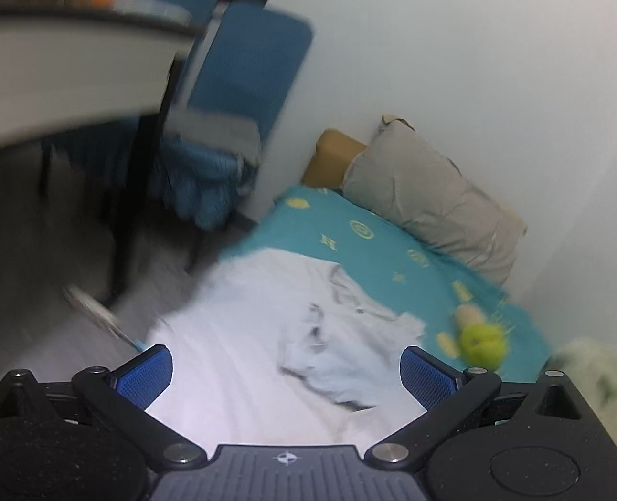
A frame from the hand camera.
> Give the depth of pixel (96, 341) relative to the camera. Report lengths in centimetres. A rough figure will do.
Approximately 81cm
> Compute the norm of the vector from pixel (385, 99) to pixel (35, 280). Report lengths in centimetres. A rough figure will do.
Approximately 136cm
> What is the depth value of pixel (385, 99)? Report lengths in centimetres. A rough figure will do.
Approximately 124cm
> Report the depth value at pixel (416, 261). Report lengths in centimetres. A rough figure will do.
Approximately 105cm
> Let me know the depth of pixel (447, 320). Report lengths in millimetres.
Approximately 846mm
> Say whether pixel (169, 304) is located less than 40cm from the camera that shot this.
No
